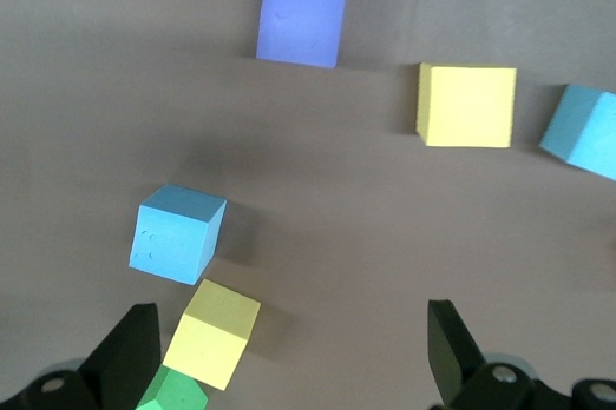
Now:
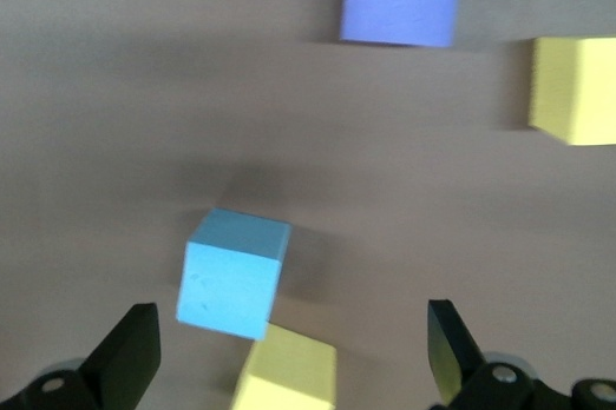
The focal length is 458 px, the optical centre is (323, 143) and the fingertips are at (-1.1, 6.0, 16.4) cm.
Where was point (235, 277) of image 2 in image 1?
[174, 234]
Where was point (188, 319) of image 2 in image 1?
[137, 266]
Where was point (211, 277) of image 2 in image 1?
[157, 233]
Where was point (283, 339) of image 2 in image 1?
[216, 292]
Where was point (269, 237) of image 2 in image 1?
[208, 208]
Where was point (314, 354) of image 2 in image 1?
[241, 305]
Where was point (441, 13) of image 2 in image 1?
[328, 43]
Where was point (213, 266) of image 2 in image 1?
[158, 225]
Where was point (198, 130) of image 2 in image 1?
[157, 120]
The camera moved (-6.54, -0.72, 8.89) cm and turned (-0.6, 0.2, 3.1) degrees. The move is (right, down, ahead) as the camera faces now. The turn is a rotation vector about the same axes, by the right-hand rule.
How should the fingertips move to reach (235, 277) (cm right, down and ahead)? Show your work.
In image 1: (174, 234)
Lens distortion: small
With the camera's turn undone = (174, 234) rotated by (0.6, -0.2, -3.1) degrees = (178, 237)
Parallax in x = 178 − 235 = -57 px
Pixels from centre = 178 − 323 = -145 px
Depth = (focal length × move right − pixels from centre × move ahead) ÷ parallax = (458 × (-6.54) − (-145) × 8.89) ÷ (-57) = (-2995.32 − (-1289.05)) ÷ (-57) = -1706.27 ÷ (-57) = 29.9 cm
Right of the camera = (x − centre x) × depth ÷ focal length = (235 − 323) × 29.9 ÷ 458 = -5.7 cm
Down from the camera = (y − centre y) × depth ÷ focal length = (277 − 143) × 29.9 ÷ 458 = 8.7 cm
Offset = (right, down, depth) − fingertips = (-5.7, 8.7, 29.9) − (-1.1, 6.0, 16.4) = (-4.6, 2.7, 13.5) cm
Would the fingertips close on that exact spot? no
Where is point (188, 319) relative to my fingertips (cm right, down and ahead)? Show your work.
In image 1: (137, 266)
Lens distortion: small
With the camera's turn undone = (137, 266) rotated by (0.6, -0.2, -3.1) degrees = (142, 271)
Parallax in y = 271 − 319 = -48 px
Pixels from centre = 271 − 143 = 128 px
Depth = (focal length × move down − pixels from centre × move ahead) ÷ parallax = (458 × (-0.72) − 128 × 8.89) ÷ (-48) = (-329.76 − 1137.92) ÷ (-48) = -1467.68 ÷ (-48) = 30.6 cm
Right of the camera ≈ -9.1 cm
Down from the camera ≈ 11.9 cm
Offset = (right, down, depth) − fingertips = (-9.1, 11.9, 30.6) − (-1.1, 6.0, 16.4) = (-8.0, 5.9, 14.2) cm
Would the fingertips close on that exact spot? no
